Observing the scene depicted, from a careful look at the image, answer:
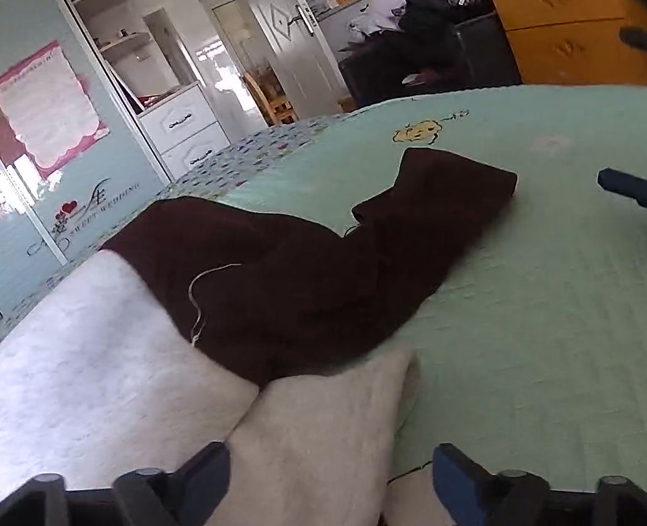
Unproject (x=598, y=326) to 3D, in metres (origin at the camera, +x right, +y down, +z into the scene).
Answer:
(0.157, 0.031, 0.230)

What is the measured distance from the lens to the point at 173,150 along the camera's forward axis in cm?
238.8

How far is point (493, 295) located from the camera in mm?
295

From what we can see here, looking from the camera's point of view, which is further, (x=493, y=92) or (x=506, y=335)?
(x=493, y=92)

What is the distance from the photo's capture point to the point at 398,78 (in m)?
1.788

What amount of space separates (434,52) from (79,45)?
1.765 metres

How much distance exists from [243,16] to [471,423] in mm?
3703

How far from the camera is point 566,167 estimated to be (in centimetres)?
40.0

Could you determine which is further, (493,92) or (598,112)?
(493,92)

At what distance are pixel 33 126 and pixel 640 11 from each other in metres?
2.540

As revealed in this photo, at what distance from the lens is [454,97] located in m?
0.793

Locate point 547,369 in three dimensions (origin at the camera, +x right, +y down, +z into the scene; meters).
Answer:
(0.121, 0.054, 0.224)

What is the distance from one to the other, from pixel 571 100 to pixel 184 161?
2191 mm

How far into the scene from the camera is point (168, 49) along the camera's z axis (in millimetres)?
2942

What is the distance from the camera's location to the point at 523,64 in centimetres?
122.9

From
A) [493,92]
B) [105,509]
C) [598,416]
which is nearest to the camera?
[105,509]

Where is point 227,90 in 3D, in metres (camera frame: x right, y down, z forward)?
(-0.731, -1.352, 3.382)

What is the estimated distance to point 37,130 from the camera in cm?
201.0

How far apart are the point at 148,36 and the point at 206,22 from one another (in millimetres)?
717

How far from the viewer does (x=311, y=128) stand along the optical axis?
45.67 inches

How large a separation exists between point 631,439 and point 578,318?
0.091 meters

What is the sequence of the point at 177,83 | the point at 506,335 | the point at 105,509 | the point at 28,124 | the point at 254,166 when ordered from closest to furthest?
1. the point at 105,509
2. the point at 506,335
3. the point at 254,166
4. the point at 28,124
5. the point at 177,83

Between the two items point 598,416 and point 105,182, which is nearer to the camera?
point 598,416
